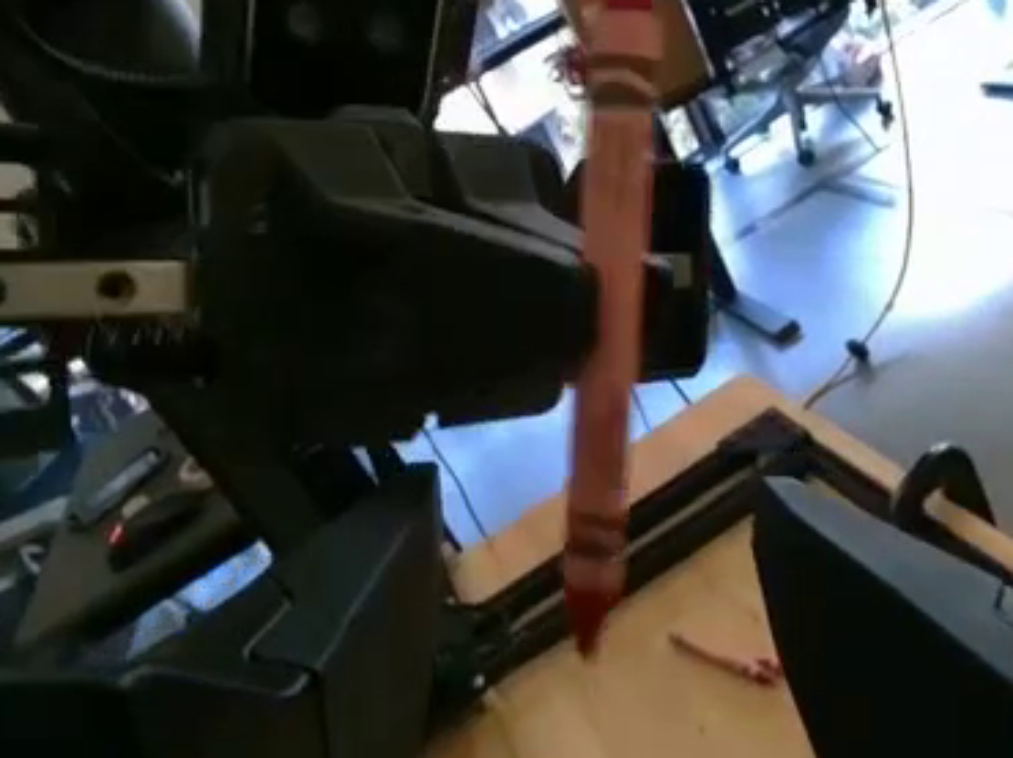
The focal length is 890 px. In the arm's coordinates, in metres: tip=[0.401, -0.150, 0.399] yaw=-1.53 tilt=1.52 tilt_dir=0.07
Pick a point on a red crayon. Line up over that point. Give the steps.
Red crayon: at (625, 42)
Where the gripper would land: (626, 513)
Error right in the picture ≈ 0.023 m
Error up in the picture ≈ 0.020 m
Picture right, in the arm's axes = (cos(yaw), sin(yaw)) = (cos(-1.53), sin(-1.53)) = (0.041, -0.999)
Picture up, in the arm's axes = (-sin(yaw), cos(yaw)) = (0.999, 0.041)
Move = error right * picture right + error up * picture up = 0.023 * (0.041, -0.999) + 0.020 * (0.999, 0.041) = (0.021, -0.022) m
New position = tip + move = (0.401, -0.150) + (0.021, -0.022) = (0.422, -0.172) m
Distance to move = sqrt(0.021^2 + (-0.022)^2) = 0.030 m
Lined up before the move (within 0.02 m)? 0.030 >= 0.02, so no
